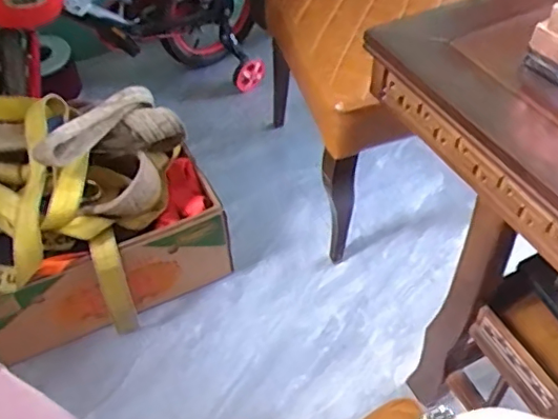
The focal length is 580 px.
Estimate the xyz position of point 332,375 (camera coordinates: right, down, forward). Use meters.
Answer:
(0.108, 0.334, 1.182)

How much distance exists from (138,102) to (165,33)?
2.500 feet

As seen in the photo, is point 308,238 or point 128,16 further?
point 128,16

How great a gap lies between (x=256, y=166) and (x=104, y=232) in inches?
27.72

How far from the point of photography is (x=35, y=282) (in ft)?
3.522

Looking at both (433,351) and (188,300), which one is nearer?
(433,351)

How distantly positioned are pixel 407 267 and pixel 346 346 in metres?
0.257

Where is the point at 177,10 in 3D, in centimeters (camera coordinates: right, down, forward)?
(-30.5, -59.6, 174.2)

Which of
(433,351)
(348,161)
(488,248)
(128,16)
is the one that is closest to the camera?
(488,248)

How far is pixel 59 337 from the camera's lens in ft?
4.090

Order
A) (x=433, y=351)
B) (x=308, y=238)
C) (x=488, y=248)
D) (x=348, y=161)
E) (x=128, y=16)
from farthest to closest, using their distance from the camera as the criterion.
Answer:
(x=128, y=16), (x=308, y=238), (x=348, y=161), (x=433, y=351), (x=488, y=248)

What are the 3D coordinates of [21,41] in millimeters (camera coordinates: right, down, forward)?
(-688, -448, 1545)

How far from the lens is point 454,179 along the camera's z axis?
1.541 meters

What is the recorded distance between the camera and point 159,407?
110.4cm

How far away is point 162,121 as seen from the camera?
1.122m

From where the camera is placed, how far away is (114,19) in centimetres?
166.8

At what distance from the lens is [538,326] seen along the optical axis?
2.923 ft

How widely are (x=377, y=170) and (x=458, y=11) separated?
87.7 cm

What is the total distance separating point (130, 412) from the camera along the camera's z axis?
1.098m

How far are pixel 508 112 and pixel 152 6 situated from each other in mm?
1312

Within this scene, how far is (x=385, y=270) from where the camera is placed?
1.350m

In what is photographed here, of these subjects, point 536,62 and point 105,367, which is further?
point 105,367

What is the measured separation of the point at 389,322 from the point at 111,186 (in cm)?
64.2
